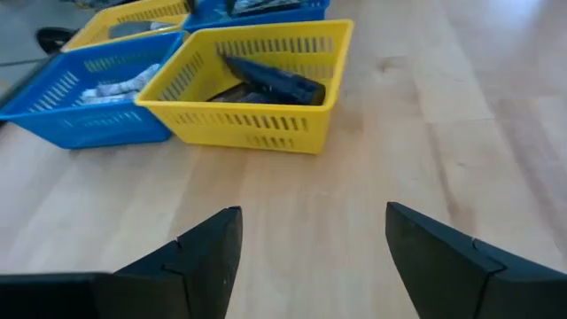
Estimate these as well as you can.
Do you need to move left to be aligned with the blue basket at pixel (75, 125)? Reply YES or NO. YES
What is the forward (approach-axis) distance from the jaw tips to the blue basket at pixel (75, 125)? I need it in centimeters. 15.2
